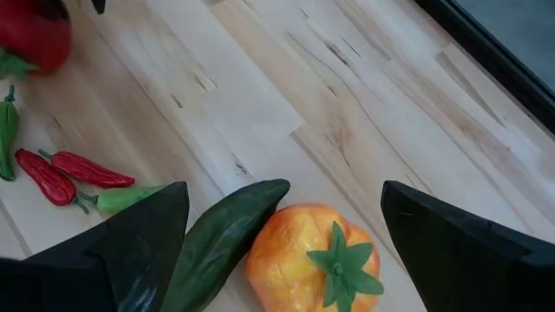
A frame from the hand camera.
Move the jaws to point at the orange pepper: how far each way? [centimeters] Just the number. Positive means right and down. (2.0, 5.9)
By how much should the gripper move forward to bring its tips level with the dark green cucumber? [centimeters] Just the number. 6.9
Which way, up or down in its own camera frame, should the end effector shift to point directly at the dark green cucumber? down
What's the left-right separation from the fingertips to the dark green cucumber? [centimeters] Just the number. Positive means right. -3.3
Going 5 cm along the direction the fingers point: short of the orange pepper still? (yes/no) No.
